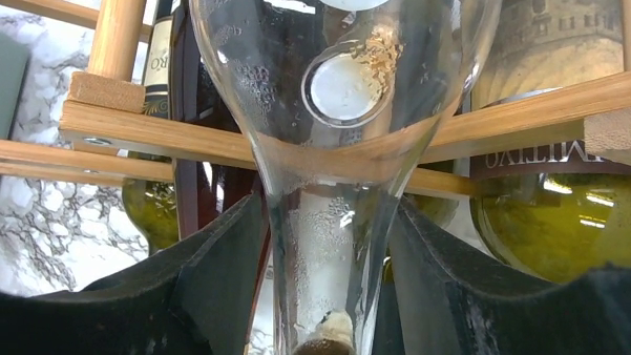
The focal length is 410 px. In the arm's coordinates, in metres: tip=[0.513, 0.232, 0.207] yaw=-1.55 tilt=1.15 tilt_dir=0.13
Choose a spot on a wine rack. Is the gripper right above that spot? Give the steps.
Wine rack: pixel (619, 112)
Spot straight below the gripper: (323, 204)
Offset right in the picture ≈ 0.080 m
Offset up in the picture ≈ 0.009 m
Picture right, in the arm's axes = (cos(yaw), sin(yaw)) = (cos(-1.55), sin(-1.55)) = (0.021, -1.000)
Picture up, in the arm's axes = (-sin(yaw), cos(yaw)) = (1.000, 0.021)
Move = offset right × picture right + offset up × picture up = 0.080 × (0.021, -1.000) + 0.009 × (1.000, 0.021) = (0.011, -0.080) m
Target = tip + move = (0.513, 0.232) + (0.011, -0.080) = (0.524, 0.152) m
Distance to move = √(0.011² + (-0.080)²) = 0.081 m
Lined up (within 0.02 m)? 0.081 ≥ 0.02, so no
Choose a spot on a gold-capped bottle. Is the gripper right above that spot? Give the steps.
Gold-capped bottle: pixel (559, 212)
Spot straight below the gripper: (323, 204)
Offset right in the picture ≈ 0.081 m
Offset up in the picture ≈ -0.005 m
Picture right, in the arm's axes = (cos(yaw), sin(yaw)) = (cos(-1.55), sin(-1.55)) = (0.021, -1.000)
Picture up, in the arm's axes = (-sin(yaw), cos(yaw)) = (1.000, 0.021)
Move = offset right × picture right + offset up × picture up = 0.081 × (0.021, -1.000) + (-0.005) × (1.000, 0.021) = (-0.003, -0.081) m
Target = tip + move = (0.513, 0.232) + (-0.003, -0.081) = (0.510, 0.151) m
Distance to move = √((-0.003)² + (-0.081)²) = 0.081 m
Lined up (within 0.02 m)? 0.081 ≥ 0.02, so no
